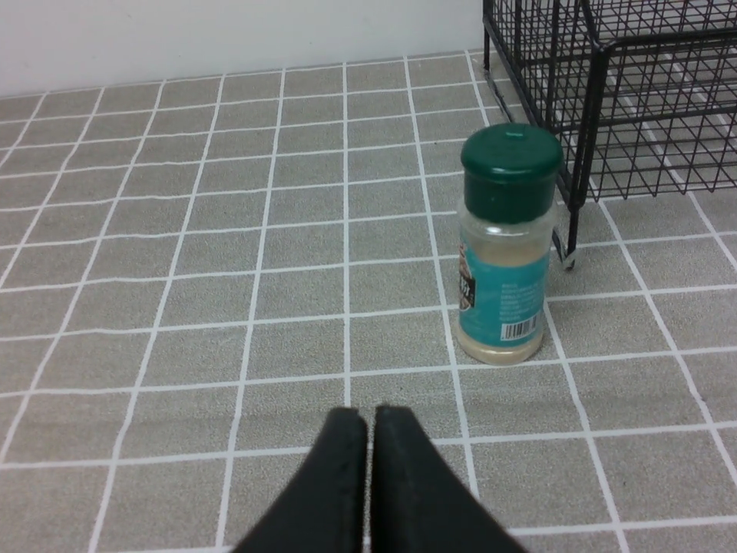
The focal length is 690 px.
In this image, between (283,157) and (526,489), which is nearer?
(526,489)

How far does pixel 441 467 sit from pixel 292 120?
0.435 m

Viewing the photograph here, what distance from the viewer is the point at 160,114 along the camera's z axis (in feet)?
1.706

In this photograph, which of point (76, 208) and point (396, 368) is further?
point (76, 208)

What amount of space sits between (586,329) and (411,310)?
3.23 inches

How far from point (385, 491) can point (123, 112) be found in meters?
0.498

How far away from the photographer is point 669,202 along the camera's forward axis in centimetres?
39.7

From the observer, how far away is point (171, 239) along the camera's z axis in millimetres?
400

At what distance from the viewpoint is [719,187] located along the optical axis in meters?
0.405

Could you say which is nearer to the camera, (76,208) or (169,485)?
(169,485)

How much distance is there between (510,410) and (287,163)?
23.7 cm

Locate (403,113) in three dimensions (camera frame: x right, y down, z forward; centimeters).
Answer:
(2.5, -11.6, 49.7)

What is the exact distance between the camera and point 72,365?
327 millimetres

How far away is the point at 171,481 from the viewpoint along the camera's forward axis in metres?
0.275

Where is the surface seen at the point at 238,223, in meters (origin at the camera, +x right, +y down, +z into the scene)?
(-0.077, -0.031, 0.407)

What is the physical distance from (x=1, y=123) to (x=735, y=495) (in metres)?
0.532

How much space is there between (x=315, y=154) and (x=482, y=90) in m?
0.142

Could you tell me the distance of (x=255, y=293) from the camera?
35.9 centimetres

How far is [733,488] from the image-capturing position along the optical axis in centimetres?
26.0

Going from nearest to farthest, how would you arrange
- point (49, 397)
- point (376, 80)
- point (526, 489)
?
point (526, 489) → point (49, 397) → point (376, 80)

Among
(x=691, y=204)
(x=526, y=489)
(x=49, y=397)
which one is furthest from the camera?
(x=691, y=204)

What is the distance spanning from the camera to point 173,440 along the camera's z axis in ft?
0.951

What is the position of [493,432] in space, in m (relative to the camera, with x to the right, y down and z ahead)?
(0.051, 0.064, 0.285)
